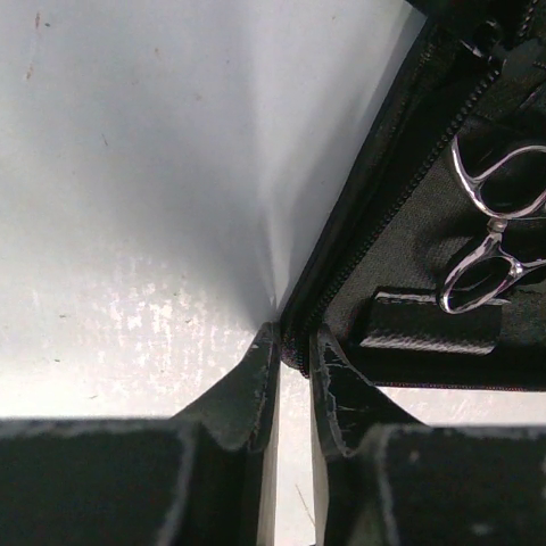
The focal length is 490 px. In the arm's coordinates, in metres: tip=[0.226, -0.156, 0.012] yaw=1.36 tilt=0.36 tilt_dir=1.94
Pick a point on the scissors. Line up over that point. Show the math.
Scissors: at (489, 270)
Where the gripper would land: (293, 323)
Offset right in the image ≈ 0.059 m
Offset up in the image ≈ 0.017 m
Image right, in the arm's axes = (cos(yaw), sin(yaw)) = (cos(1.36), sin(1.36)) = (0.209, 0.978)
Image up, in the arm's axes = (-sin(yaw), cos(yaw)) = (-0.978, 0.209)
Move = offset right · image right + offset up · image up = 0.059 · (0.209, 0.978) + 0.017 · (-0.978, 0.209) = (-0.004, 0.061) m
Goal = tip + move = (0.226, -0.156) + (-0.004, 0.061) = (0.222, -0.095) m
Distance to move = √((-0.004)² + 0.061²) = 0.061 m
Lined up already (within 0.02 m)? 0.061 ≥ 0.02, so no
